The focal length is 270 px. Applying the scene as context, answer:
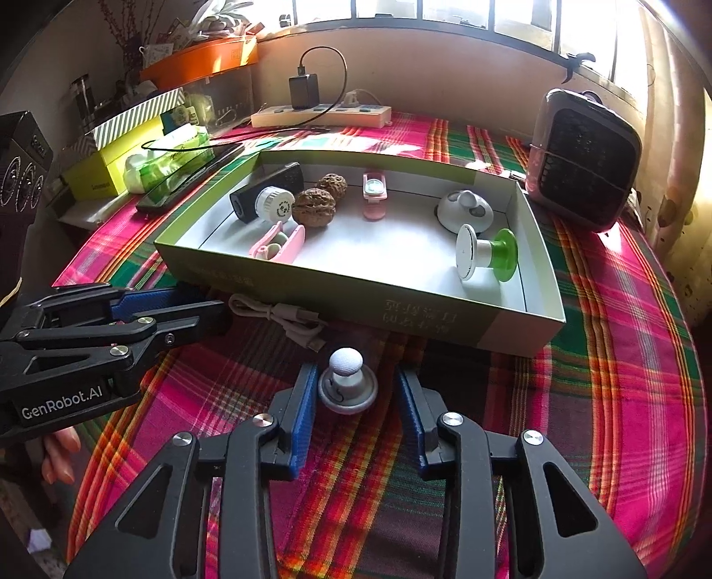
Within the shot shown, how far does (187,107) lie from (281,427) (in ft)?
2.132

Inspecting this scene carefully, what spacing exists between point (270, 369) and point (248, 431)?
6.2 centimetres

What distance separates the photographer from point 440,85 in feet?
1.307

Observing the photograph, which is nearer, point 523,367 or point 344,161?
point 523,367

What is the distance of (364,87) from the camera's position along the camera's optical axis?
1.479ft

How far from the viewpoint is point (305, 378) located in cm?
9.9

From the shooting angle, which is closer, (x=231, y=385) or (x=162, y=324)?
(x=162, y=324)

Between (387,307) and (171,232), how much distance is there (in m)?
0.152

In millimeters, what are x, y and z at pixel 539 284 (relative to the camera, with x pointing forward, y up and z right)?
(131, 8, 106)

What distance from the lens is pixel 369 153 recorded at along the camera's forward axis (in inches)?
8.24

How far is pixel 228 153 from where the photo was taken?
29.4cm

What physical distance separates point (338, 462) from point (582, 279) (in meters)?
0.217

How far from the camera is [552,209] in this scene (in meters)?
0.216

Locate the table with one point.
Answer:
(623,401)

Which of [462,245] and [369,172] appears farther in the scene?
[369,172]

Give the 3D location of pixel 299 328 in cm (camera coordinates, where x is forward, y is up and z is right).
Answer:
(13.3, -1.5, -2.7)

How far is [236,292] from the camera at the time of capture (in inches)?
6.10

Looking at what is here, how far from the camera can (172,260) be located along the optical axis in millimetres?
149
